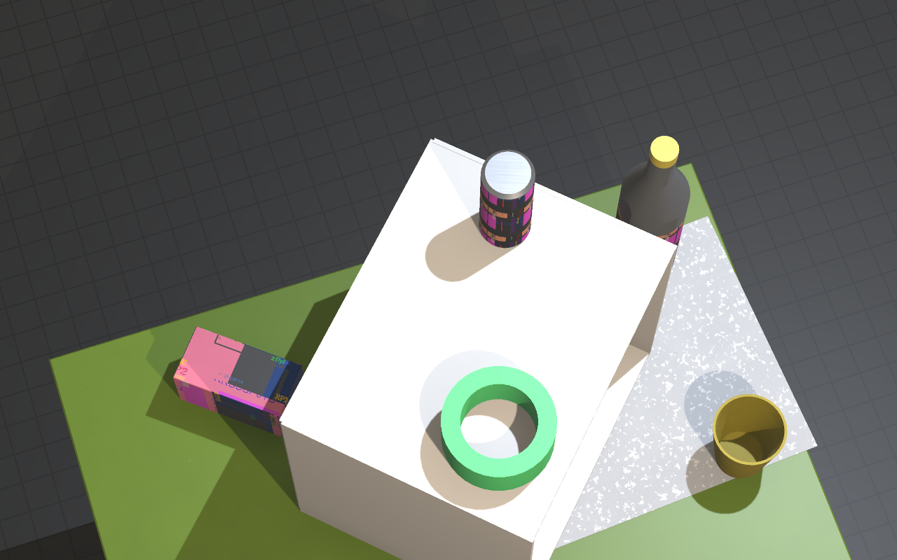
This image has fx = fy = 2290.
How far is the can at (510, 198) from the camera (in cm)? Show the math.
True size ≈ 5.2 cm
Endpoints: (480, 197), (533, 200)
Apparent size = √((533 - 480)² + (200 - 197)²) = 53 px
Depth = focal length × true size / apparent size = 2290 × 5.2 / 53 = 224.7 cm
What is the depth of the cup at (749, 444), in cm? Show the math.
True size ≈ 9.1 cm
Endpoints: (749, 394), (749, 476)
Apparent size = 476 - 394 = 82 px
Depth = focal length × true size / apparent size = 2290 × 9.1 / 82 = 254.1 cm
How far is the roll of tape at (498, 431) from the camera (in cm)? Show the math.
True size ≈ 12.1 cm
Endpoints: (498, 366), (498, 490)
Apparent size = 490 - 366 = 124 px
Depth = focal length × true size / apparent size = 2290 × 12.1 / 124 = 223.5 cm
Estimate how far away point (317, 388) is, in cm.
228.3
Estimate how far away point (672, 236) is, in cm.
255.0
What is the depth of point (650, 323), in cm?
254.8
